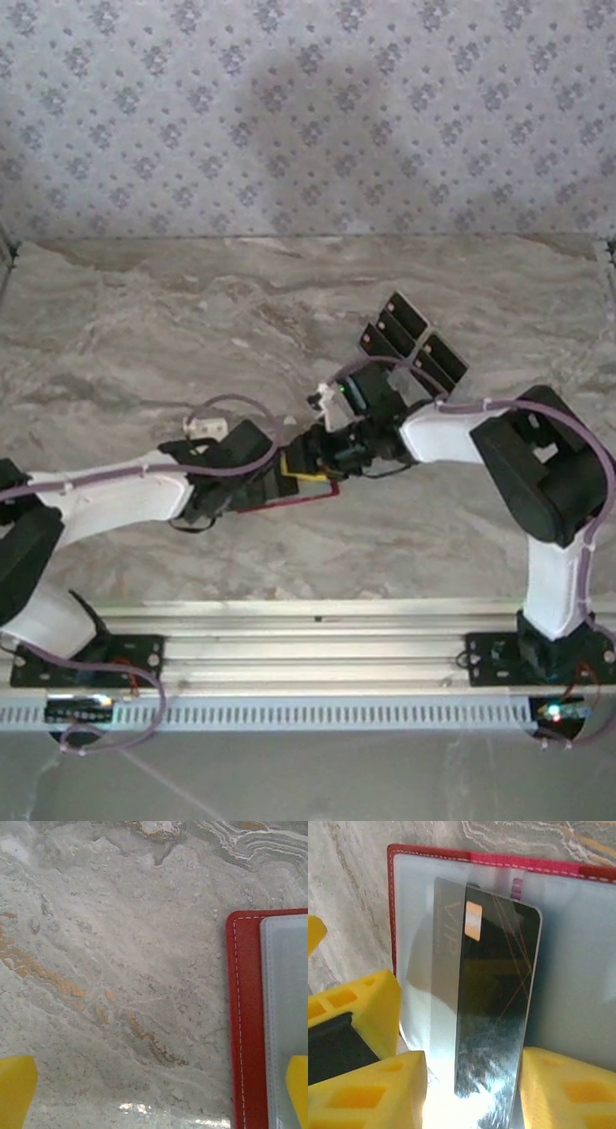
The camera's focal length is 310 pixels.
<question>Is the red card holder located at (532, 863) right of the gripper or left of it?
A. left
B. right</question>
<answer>B.</answer>
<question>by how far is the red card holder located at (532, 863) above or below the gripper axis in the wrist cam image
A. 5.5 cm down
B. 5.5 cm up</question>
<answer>B.</answer>
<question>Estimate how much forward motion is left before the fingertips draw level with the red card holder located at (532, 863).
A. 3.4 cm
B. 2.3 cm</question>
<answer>B.</answer>
